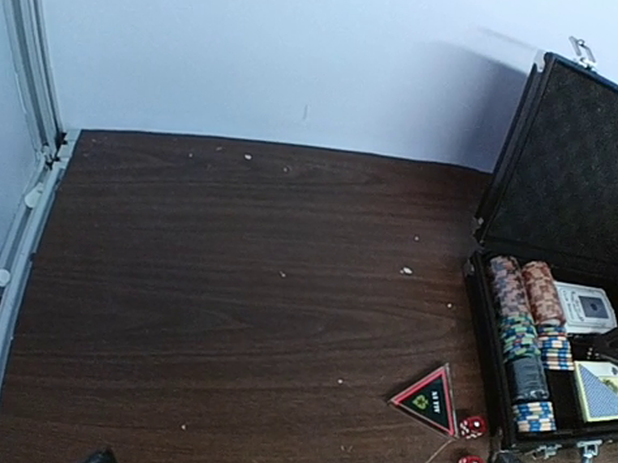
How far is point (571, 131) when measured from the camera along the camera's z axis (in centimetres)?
37.5

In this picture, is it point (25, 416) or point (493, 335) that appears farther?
point (493, 335)

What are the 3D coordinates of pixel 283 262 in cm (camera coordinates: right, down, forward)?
(-2.4, 2.9, 40.6)

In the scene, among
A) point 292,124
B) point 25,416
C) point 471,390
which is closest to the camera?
point 25,416

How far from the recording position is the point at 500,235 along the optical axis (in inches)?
17.14

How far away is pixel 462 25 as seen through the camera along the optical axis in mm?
427

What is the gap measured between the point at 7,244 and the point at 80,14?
253mm

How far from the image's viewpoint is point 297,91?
1.583 ft

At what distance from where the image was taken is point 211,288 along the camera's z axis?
37.2cm

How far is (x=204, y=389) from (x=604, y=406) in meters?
0.378

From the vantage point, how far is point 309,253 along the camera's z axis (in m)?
0.419

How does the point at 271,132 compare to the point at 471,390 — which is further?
the point at 271,132

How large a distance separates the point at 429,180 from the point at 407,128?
0.070m

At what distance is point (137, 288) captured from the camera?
0.355 m

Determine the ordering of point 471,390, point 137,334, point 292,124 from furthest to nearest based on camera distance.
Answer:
point 292,124, point 471,390, point 137,334

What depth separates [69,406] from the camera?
278 mm

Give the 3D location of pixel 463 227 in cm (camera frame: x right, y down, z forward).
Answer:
(18.1, -0.6, 49.4)

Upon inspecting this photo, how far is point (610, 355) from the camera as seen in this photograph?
365 millimetres

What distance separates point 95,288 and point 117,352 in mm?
64

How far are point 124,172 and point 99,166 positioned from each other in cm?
3.1

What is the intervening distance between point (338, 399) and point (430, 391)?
83mm

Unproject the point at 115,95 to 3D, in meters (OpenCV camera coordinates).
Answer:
(-0.220, -0.158, 0.455)

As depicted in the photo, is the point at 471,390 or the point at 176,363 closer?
the point at 176,363
